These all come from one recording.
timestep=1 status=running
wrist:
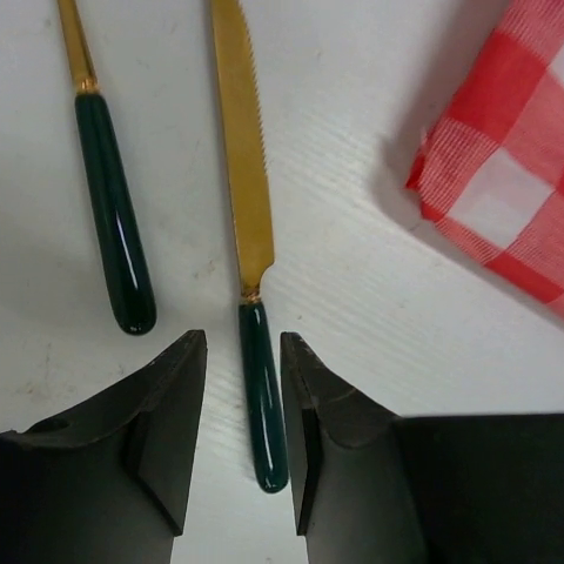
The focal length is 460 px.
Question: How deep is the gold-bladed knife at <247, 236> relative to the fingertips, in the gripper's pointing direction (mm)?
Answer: About 38 mm.

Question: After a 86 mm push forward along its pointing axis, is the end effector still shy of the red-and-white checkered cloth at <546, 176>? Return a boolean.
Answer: False

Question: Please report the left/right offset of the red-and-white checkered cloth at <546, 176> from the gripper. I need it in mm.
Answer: 105 mm to the right.

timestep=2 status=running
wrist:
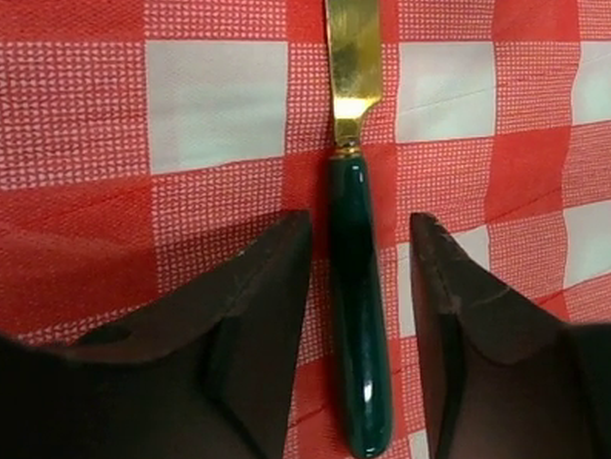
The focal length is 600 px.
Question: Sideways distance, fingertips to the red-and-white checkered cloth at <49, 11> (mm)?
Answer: 57 mm to the left.

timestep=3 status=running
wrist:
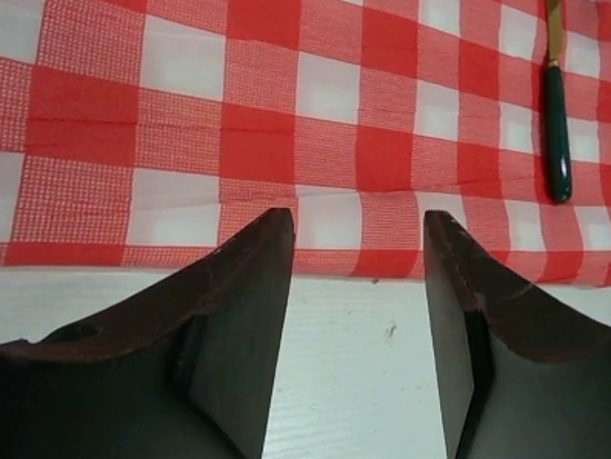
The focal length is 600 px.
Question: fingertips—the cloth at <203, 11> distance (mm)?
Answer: About 122 mm.

